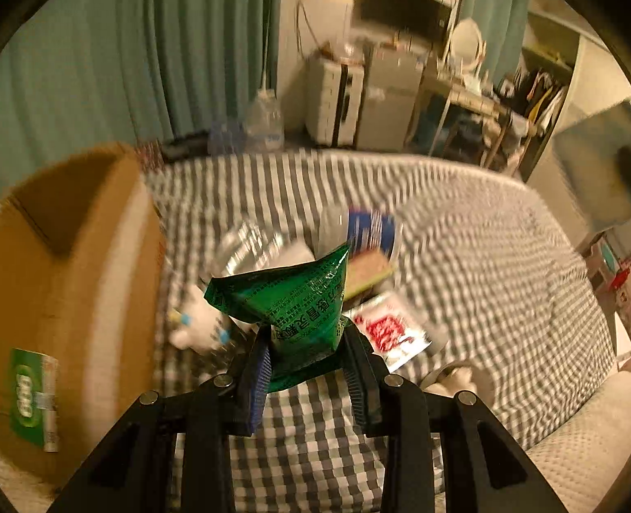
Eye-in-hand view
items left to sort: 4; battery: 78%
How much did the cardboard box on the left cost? Can't tell from the photo.
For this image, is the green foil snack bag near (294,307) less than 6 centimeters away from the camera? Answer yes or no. no
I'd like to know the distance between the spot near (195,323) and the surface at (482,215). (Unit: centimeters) approx. 46.0 centimeters
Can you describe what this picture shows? A black gripper holds a shiny green packet above a bed with a black-and-white checked cover, with assorted small items on it, a cardboard box to the left and a cluttered room behind.
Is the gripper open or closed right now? It is partly closed, with its jaws pinched around a green packet.
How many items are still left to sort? 4 items
